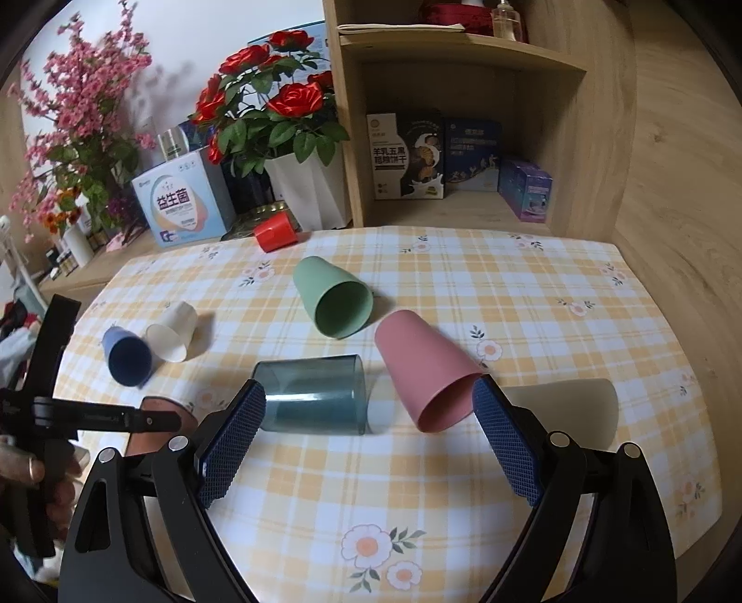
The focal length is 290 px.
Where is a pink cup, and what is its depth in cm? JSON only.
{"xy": [434, 375], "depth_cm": 19.7}
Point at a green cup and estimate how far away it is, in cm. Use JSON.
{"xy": [338, 302], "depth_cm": 34.4}
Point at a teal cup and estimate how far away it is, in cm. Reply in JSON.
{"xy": [310, 394], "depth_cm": 20.2}
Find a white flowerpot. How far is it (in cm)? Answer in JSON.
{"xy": [313, 189], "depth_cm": 47.5}
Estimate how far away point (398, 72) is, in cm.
54.0
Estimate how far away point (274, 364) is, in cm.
22.8
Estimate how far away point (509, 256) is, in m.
0.412
